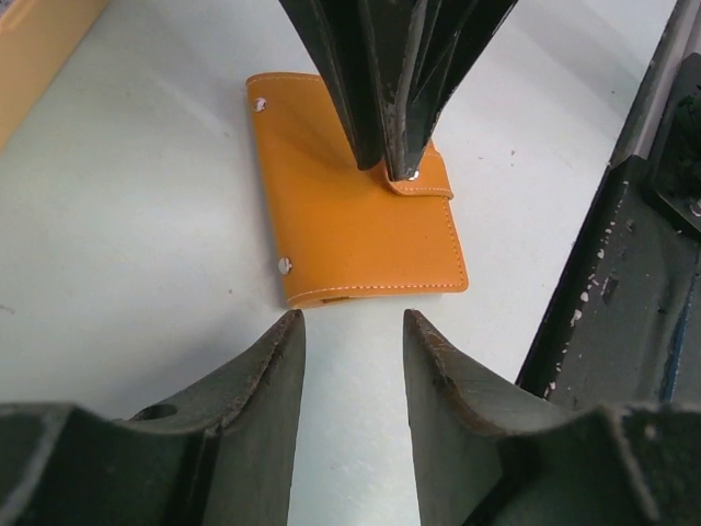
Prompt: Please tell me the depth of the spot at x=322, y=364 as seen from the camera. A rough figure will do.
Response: ~175 millimetres

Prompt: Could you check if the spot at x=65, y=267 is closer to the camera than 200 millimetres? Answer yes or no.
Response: yes

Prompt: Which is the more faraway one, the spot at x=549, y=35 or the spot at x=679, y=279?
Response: the spot at x=549, y=35

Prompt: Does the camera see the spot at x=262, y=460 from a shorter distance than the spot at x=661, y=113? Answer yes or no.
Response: yes

